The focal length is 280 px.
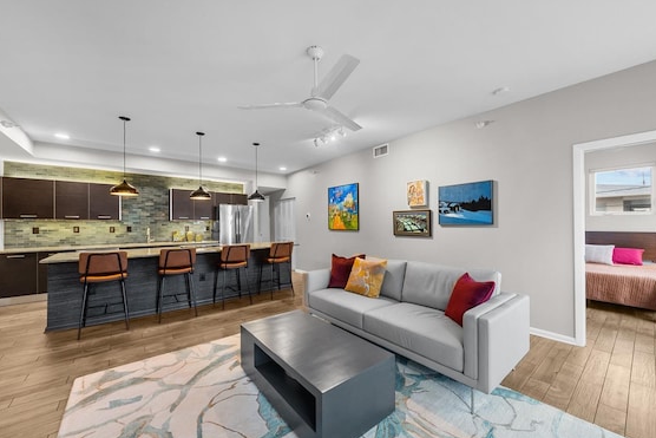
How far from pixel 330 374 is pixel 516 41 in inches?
115

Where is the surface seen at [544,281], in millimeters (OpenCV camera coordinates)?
(2518, 730, 3202)

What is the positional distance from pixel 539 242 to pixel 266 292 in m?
4.41

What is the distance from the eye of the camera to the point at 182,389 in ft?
7.40

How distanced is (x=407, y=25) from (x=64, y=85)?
346 cm

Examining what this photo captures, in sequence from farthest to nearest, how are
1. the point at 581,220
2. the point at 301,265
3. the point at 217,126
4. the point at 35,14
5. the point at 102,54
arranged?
the point at 301,265 > the point at 217,126 > the point at 581,220 > the point at 102,54 > the point at 35,14

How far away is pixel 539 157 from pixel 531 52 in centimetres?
130

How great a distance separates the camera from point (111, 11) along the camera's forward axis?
195 centimetres

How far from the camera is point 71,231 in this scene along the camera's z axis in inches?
219

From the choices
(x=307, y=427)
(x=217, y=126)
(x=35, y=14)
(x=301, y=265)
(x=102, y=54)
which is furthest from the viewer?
(x=301, y=265)

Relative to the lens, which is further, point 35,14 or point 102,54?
point 102,54

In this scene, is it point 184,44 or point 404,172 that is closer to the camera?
point 184,44

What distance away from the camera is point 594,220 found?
5348mm

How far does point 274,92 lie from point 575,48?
2825 mm

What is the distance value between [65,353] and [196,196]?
2843 mm

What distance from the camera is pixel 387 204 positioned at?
5.02m

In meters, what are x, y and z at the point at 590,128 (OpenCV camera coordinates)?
(2.76, -0.95, 2.90)

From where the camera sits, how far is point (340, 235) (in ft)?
20.0

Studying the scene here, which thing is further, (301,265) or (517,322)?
(301,265)

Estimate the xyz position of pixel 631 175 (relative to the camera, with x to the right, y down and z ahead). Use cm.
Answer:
(539, -77, 488)

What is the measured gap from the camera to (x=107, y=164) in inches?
215

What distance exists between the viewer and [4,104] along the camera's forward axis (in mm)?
3349

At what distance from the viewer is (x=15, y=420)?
6.36ft
